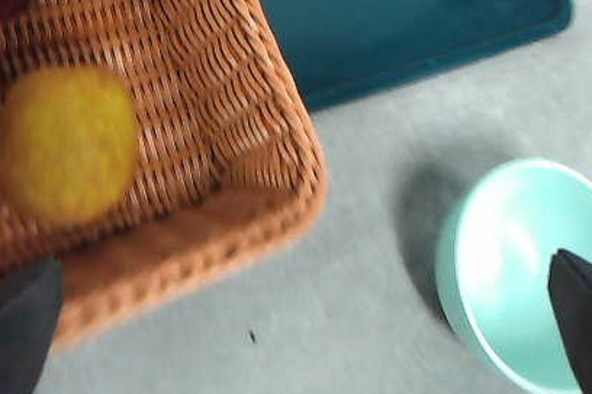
side offset from the fingertips to the yellow-brown fruit seen at column 67, row 144 - 10.1 centimetres to the left
side offset from the fingertips to the basket seen at column 227, row 77 - 4.2 centimetres to the left
the yellow-brown fruit seen at column 67, row 144 ahead of fingertips along the gripper's pointing direction - 14.7 centimetres
fingertip plane to the basket seen at column 227, row 77 - 21.0 centimetres
